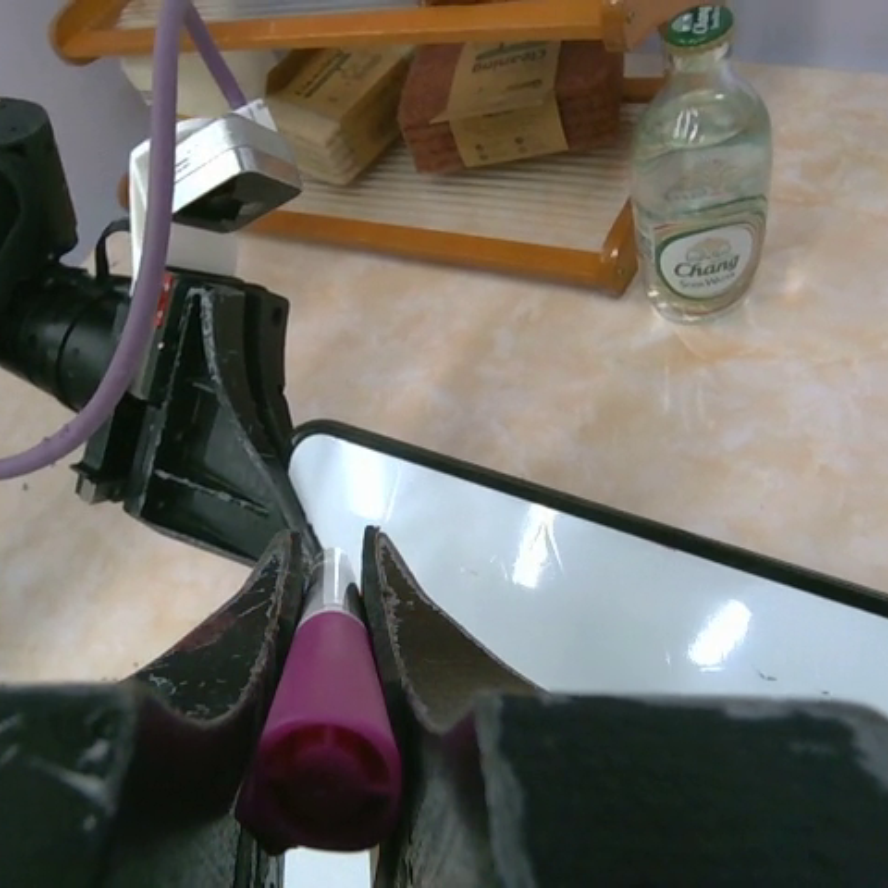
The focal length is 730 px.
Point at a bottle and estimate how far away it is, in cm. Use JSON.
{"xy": [703, 134], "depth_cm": 33.3}
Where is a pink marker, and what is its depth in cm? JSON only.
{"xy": [322, 787], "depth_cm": 7.4}
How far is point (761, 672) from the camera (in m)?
0.204
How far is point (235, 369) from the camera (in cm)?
28.2
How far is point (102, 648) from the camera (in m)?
0.464
